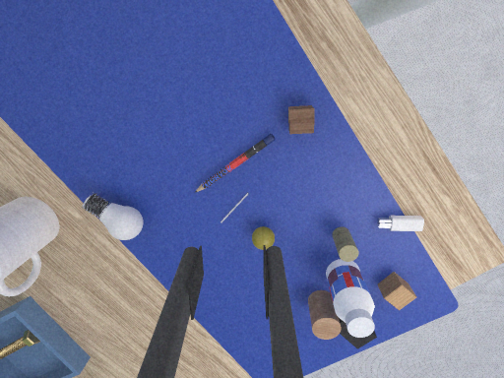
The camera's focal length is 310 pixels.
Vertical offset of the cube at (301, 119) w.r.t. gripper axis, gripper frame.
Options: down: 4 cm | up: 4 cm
up: 4 cm
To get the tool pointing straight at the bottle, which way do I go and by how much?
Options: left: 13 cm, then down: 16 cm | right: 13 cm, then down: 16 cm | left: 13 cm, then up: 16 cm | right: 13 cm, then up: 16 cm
right: 13 cm, then down: 16 cm
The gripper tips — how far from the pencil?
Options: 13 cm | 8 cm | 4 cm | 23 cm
23 cm
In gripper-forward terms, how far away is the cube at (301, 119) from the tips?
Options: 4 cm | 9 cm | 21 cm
21 cm
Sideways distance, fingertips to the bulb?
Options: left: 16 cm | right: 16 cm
left: 16 cm
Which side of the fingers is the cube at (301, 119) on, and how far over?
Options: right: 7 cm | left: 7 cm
right: 7 cm
